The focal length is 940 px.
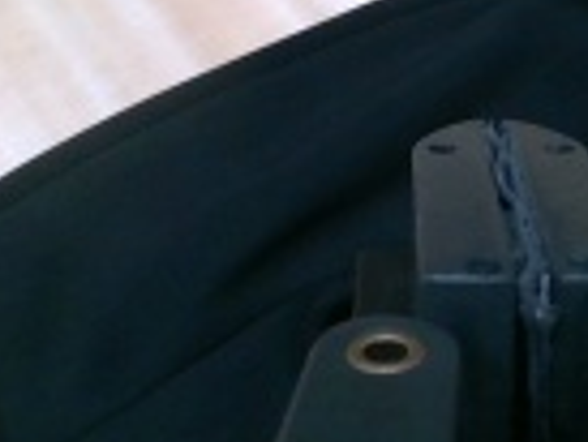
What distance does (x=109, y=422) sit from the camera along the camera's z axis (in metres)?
0.124

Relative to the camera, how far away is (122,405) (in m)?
0.125

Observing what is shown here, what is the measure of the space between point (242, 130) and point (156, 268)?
28mm

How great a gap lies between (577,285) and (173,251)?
0.242 feet

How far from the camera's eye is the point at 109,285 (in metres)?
0.134

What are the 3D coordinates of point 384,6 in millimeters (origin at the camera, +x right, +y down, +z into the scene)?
(16, -38, 160)

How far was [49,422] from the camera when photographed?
0.412 feet

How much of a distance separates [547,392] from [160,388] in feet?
0.209

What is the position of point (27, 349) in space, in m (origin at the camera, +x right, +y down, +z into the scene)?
(-0.035, 0.017, 0.132)

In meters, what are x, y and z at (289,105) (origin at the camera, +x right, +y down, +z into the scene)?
(0.000, -0.019, 0.151)

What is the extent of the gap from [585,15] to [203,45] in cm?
6.6

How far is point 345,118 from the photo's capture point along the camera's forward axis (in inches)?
5.68

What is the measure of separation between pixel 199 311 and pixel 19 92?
0.199 feet

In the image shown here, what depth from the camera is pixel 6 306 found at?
137 millimetres

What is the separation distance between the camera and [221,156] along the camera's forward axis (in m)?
0.146

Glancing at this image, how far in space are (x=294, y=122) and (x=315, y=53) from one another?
0.054 ft

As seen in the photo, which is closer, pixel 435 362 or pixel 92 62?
pixel 435 362

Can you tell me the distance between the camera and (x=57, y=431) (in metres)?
0.125

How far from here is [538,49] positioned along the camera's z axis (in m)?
0.143
